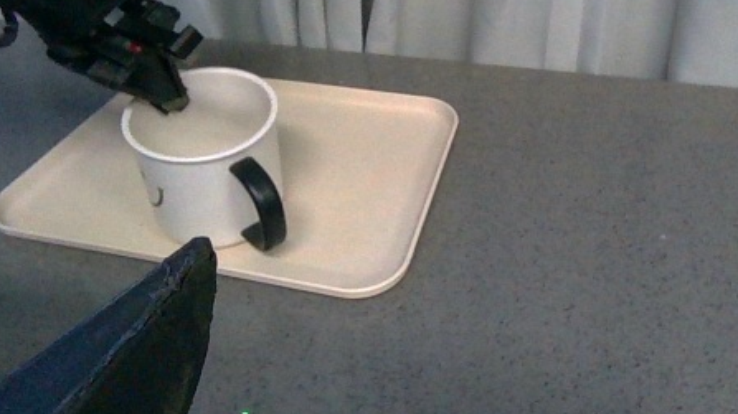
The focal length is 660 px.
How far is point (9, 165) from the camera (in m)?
0.519
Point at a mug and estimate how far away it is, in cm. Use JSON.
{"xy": [223, 121], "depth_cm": 46.5}
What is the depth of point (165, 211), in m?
0.426
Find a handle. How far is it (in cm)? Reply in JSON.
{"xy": [266, 233], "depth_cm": 40.6}
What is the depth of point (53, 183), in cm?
49.7
